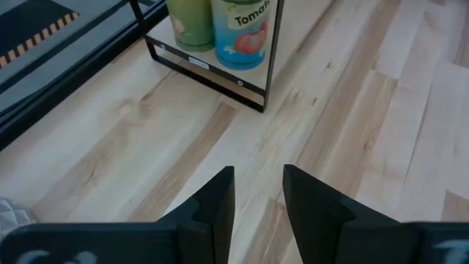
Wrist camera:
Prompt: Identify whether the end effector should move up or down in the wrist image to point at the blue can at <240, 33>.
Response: up

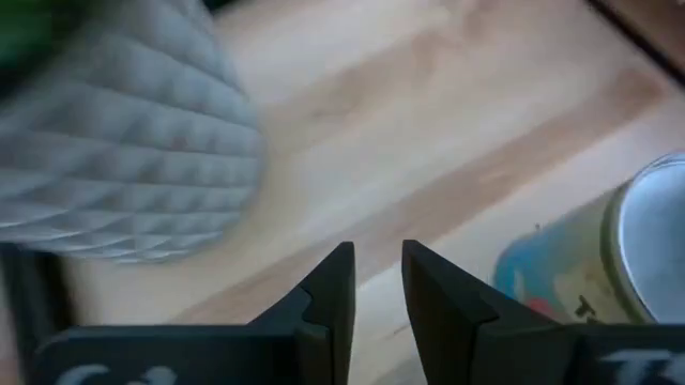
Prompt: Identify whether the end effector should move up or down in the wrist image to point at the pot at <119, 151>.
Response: up

